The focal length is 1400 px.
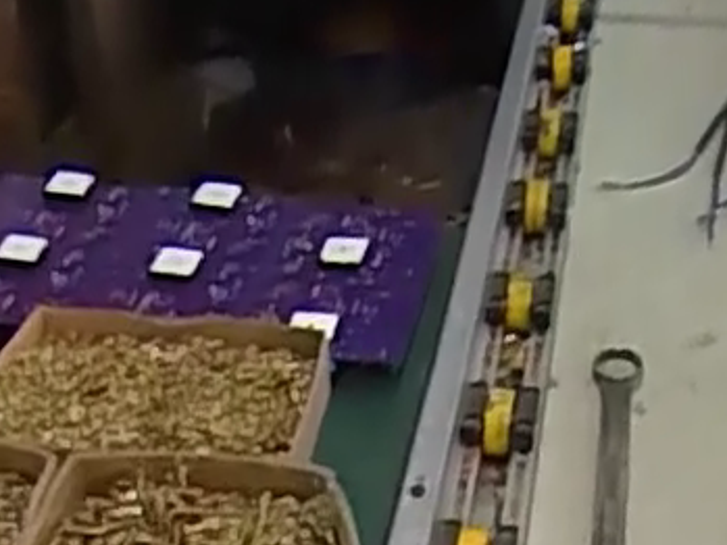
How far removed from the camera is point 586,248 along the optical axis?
1.27 m

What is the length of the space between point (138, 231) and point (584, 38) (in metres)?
0.79

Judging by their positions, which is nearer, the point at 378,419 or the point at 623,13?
the point at 378,419

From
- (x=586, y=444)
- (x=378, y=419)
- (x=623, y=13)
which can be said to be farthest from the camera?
(x=623, y=13)

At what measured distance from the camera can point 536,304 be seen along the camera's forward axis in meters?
1.11

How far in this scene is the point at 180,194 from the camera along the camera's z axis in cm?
114.5

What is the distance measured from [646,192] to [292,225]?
43.3cm

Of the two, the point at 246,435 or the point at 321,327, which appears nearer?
the point at 246,435

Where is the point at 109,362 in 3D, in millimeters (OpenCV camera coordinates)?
(-169, 60, 932)

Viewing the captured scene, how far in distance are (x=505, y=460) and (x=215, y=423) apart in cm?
22.2

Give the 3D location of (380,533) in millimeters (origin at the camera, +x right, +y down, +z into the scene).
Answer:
(10, 158, 847)

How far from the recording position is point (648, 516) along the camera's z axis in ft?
3.18

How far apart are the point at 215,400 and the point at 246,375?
0.089ft

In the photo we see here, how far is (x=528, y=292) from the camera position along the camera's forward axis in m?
1.12

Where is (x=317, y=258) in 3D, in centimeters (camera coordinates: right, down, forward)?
(-3.5, -1.0, 106.7)

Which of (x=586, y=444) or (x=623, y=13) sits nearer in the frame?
(x=586, y=444)

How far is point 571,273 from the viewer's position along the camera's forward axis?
1.21 metres

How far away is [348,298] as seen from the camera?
102.3 centimetres

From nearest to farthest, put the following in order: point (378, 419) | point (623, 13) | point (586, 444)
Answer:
1. point (378, 419)
2. point (586, 444)
3. point (623, 13)

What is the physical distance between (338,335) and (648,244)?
0.44 meters

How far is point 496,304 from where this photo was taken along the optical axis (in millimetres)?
1101

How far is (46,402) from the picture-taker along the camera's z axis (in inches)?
35.35

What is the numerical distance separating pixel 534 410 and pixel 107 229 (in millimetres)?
356
